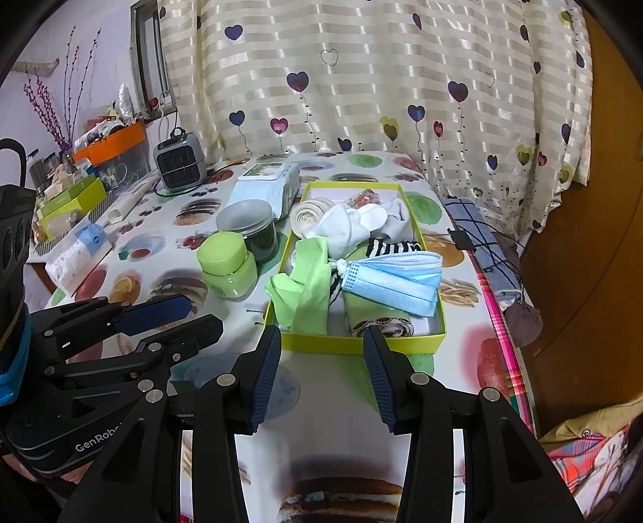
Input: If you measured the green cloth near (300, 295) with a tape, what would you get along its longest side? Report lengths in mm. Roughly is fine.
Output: 85 mm
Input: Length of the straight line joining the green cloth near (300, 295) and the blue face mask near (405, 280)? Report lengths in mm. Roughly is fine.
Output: 91 mm
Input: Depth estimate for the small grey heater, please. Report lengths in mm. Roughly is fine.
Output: 453 mm
